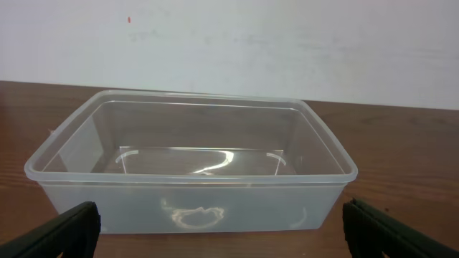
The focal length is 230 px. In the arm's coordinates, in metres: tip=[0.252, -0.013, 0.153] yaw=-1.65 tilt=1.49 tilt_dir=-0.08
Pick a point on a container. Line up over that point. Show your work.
Container: pixel (187, 162)
Where the gripper would land: below the picture
Offset right in the picture: about -0.055 m
Offset up in the picture: about 0.232 m
Picture right, in the arm's axes = (cos(yaw), sin(yaw)) = (cos(-1.65), sin(-1.65)) = (-0.079, -0.997)
Picture up, in the arm's axes = (-sin(yaw), cos(yaw)) = (0.997, -0.079)
Move = offset right * picture right + offset up * picture up = -0.055 * (-0.079, -0.997) + 0.232 * (0.997, -0.079) = (0.236, 0.037) m
Goal = tip + move = (0.252, -0.013) + (0.236, 0.037) = (0.488, 0.024) m
Distance to move = sqrt(0.236^2 + 0.037^2) = 0.239 m
Lined up to begin with (within 0.02 m)? 0.239 >= 0.02, so no
